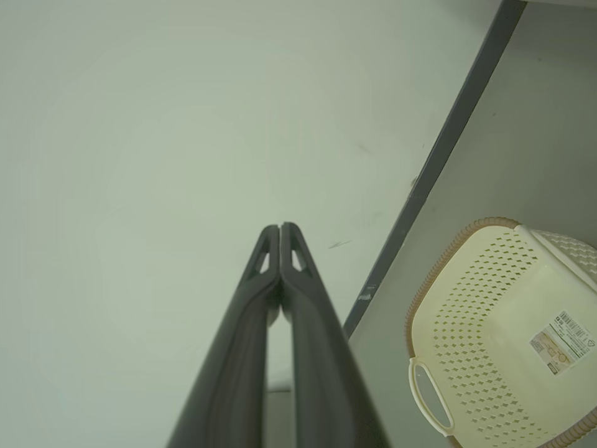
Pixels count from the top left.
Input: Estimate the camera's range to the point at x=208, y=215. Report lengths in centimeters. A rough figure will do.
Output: 62 centimeters, roughly.
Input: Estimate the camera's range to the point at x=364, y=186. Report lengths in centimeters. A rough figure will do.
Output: 66 centimeters, roughly.
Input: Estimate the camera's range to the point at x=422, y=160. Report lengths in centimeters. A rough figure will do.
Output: 65 centimeters, roughly.
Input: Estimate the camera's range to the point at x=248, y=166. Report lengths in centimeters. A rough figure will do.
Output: 57 centimeters, roughly.
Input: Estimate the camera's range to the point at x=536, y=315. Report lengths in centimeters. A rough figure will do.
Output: 44 centimeters, roughly.
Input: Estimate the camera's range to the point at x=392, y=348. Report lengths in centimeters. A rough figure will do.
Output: 76 centimeters, roughly.
